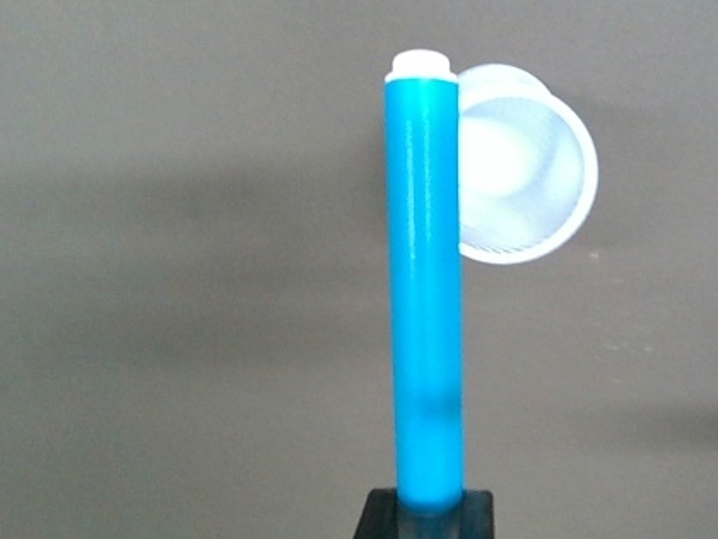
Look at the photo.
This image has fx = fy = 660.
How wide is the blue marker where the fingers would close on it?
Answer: 0.015 metres
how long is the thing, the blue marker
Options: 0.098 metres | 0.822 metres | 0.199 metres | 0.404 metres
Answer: 0.098 metres
